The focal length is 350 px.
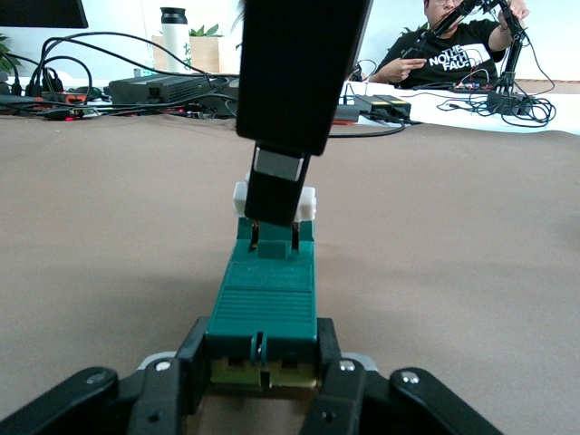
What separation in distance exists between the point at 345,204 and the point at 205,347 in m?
0.204

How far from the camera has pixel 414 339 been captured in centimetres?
17.1

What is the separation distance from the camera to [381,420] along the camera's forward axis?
106 millimetres

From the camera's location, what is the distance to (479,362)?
0.159 metres

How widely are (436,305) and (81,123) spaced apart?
0.621 meters

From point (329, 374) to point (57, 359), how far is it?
0.126 meters

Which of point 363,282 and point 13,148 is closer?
point 363,282

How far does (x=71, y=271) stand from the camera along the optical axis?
21.6 centimetres

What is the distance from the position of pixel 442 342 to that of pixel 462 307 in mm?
33

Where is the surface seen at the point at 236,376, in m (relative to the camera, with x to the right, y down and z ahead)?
(-0.022, 0.061, 0.138)

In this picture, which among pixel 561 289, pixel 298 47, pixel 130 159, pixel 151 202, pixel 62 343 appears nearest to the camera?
pixel 298 47

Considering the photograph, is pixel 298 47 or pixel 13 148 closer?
pixel 298 47

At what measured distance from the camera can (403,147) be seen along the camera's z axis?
48.9 centimetres

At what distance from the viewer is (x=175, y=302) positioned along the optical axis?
0.634 ft

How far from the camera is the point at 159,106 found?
63.7 centimetres

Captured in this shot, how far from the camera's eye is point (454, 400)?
0.098m

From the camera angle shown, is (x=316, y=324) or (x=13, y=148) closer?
(x=316, y=324)

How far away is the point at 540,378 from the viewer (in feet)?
0.498

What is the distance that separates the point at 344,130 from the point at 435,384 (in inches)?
19.64

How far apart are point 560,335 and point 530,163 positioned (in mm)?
332

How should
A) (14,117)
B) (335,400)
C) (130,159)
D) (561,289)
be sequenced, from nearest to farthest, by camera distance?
(335,400) → (561,289) → (130,159) → (14,117)

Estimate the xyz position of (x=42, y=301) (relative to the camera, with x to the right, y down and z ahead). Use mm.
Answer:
(-138, 44, 191)

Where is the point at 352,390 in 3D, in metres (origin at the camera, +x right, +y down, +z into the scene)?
(0.017, 0.049, 0.101)
